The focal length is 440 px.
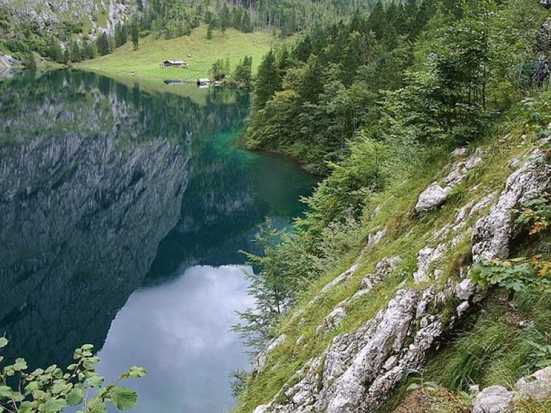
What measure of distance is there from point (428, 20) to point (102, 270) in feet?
160

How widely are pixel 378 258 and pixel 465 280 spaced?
14.4 ft

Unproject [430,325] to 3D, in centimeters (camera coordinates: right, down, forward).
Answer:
(215, 166, 608)

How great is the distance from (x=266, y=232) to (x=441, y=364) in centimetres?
1860

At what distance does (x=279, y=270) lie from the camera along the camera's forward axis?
20296 millimetres

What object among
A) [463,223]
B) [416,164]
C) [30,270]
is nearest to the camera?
[463,223]

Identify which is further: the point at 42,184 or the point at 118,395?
the point at 42,184

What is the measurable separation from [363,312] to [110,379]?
18243 mm

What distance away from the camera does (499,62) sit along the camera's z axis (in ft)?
36.8

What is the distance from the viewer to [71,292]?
32183mm

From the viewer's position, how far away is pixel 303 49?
72.2 meters

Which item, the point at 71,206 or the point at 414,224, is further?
the point at 71,206

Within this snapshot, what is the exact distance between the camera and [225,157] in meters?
61.1

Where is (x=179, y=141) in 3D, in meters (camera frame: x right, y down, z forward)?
(-15.89, -10.78, 72.88)

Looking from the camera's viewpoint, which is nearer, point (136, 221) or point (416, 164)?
point (416, 164)

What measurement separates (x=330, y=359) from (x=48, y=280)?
3132 centimetres

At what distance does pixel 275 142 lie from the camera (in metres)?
62.3

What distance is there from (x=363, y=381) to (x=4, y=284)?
32.5 metres

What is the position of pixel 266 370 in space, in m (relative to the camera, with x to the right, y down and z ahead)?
(-0.20, 3.84, 10.28)

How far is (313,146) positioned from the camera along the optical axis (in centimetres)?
5468

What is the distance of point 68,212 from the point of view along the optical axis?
45.5 m

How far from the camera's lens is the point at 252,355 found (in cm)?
2087

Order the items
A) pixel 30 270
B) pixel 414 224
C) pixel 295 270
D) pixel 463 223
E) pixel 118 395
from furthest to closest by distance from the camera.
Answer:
1. pixel 30 270
2. pixel 295 270
3. pixel 414 224
4. pixel 463 223
5. pixel 118 395
